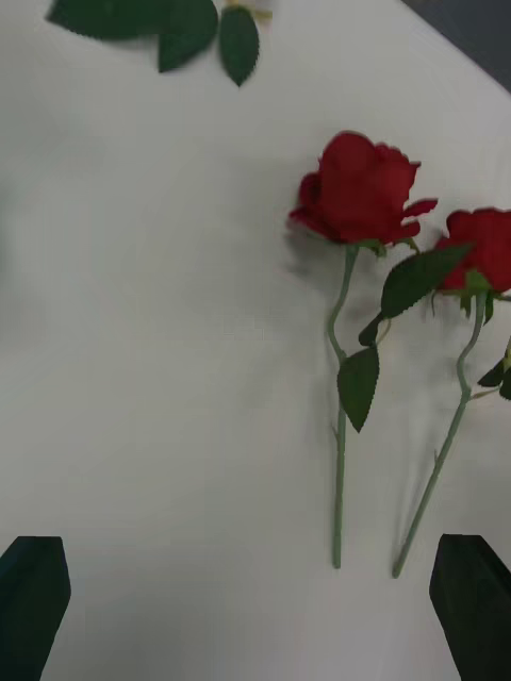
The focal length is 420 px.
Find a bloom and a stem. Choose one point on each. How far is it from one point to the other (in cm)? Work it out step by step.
Bloom: at (353, 187), depth ≈ 25.4 cm
Stem: at (481, 299), depth ≈ 32.8 cm
Gap in the image plane ≈ 13.4 cm
Depth gap = 32.8 − 25.4 = 7.4 cm
Total distance = √(gap in the image plane² + depth gap²) = √(13.4² + 7.4²) = 15.3 cm
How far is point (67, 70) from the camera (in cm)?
23.4
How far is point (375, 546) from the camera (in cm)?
34.6
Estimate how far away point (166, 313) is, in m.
0.264
